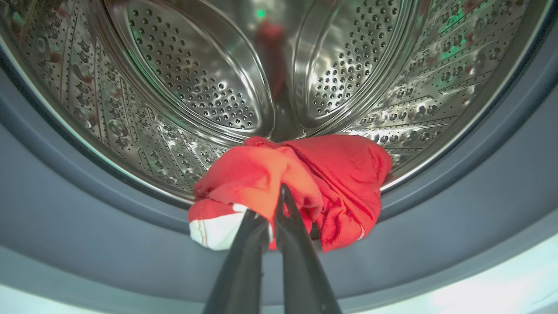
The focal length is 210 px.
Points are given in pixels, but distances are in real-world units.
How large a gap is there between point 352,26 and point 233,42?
0.187 metres

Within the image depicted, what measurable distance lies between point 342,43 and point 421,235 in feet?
0.956

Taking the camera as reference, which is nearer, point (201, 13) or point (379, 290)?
point (379, 290)

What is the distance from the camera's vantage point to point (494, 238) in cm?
11.1

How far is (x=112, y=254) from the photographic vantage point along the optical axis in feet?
0.427

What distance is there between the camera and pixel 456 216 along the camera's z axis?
13.5 centimetres

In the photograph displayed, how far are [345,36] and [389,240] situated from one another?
11.54 inches

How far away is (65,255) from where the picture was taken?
0.108 meters

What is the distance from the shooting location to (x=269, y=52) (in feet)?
1.150

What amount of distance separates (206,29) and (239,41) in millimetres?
53

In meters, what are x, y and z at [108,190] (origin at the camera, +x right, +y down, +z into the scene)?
(-0.131, 0.031, 0.159)

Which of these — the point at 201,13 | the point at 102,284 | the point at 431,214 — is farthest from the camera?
the point at 201,13

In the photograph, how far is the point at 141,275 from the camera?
5.19 inches

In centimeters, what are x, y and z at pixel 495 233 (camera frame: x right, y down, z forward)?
(12.1, 4.6, 11.2)

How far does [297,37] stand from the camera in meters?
0.336

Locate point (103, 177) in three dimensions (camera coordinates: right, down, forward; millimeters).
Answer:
(-137, 21, 161)

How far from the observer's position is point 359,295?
14.4 centimetres

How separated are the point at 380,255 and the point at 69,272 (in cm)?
19.6

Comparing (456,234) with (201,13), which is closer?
(456,234)

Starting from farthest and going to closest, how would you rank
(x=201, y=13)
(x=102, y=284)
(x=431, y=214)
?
(x=201, y=13) > (x=431, y=214) > (x=102, y=284)

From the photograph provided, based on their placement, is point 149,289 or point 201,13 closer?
point 149,289

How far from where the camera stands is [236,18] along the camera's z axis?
0.320 meters

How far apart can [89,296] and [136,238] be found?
4.7cm
